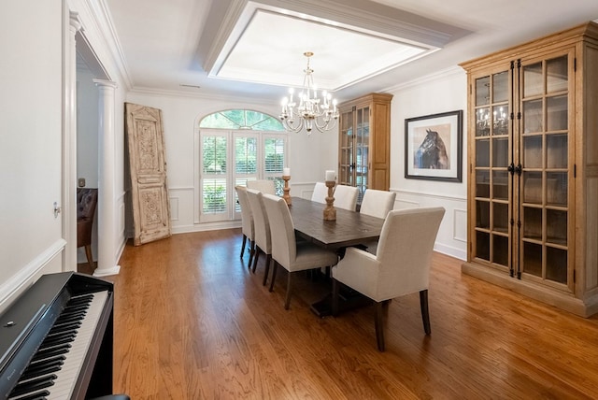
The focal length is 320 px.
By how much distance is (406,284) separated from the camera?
2.29 m

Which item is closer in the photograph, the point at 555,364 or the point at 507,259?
the point at 555,364

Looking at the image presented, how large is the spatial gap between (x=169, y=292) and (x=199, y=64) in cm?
277

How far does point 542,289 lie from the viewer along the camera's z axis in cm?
300

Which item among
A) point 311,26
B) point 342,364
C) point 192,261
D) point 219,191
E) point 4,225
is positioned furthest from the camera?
point 219,191

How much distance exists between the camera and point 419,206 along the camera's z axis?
479 centimetres

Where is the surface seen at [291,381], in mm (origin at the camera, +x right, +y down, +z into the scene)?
(-41, 1059, 1868)

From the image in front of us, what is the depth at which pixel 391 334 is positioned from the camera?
240 centimetres

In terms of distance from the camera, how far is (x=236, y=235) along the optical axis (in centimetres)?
574

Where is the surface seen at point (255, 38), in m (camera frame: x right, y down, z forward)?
(-0.46, -1.69, 3.37)

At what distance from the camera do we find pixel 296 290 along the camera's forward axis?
326 cm

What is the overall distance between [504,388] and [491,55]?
10.3ft

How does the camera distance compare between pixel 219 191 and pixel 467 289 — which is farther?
pixel 219 191

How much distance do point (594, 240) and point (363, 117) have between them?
3481mm

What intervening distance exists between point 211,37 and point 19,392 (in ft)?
10.4

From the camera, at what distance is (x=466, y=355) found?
6.97 ft

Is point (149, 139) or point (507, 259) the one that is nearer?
point (507, 259)

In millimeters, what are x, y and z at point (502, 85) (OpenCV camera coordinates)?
(2119, -1194, 3344)

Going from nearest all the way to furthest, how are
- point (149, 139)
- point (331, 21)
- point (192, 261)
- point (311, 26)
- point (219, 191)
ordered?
point (331, 21) → point (311, 26) → point (192, 261) → point (149, 139) → point (219, 191)

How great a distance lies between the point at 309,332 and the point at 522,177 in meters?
2.59

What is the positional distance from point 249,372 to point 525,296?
274 cm

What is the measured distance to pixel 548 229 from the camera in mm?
3018

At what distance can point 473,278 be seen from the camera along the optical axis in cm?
357
